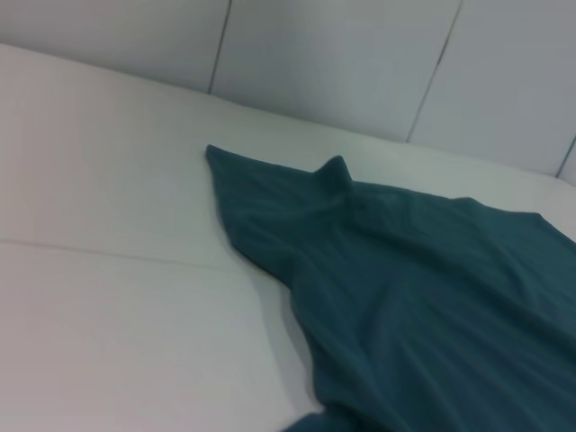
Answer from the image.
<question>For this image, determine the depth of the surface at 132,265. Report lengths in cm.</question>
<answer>36.4cm</answer>
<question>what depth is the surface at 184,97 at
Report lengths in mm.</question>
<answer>862mm</answer>
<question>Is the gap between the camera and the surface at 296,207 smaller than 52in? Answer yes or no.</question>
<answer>yes</answer>
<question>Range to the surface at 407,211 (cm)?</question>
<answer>63.6cm</answer>
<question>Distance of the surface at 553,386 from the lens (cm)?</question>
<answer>36.7cm</answer>
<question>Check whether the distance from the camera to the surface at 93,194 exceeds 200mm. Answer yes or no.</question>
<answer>yes</answer>
